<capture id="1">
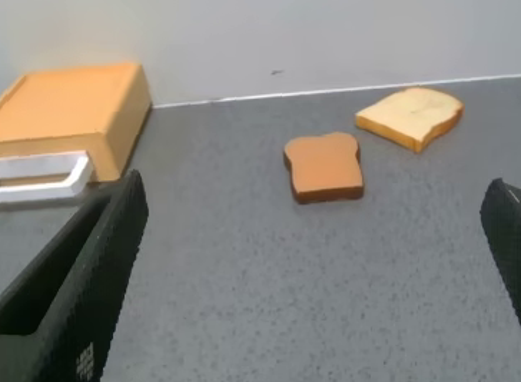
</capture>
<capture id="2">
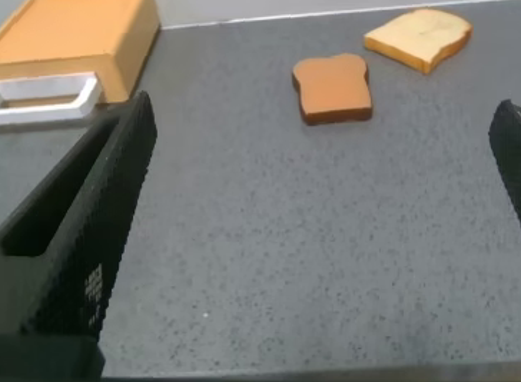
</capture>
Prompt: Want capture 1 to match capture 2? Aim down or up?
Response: down

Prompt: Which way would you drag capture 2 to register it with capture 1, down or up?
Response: down

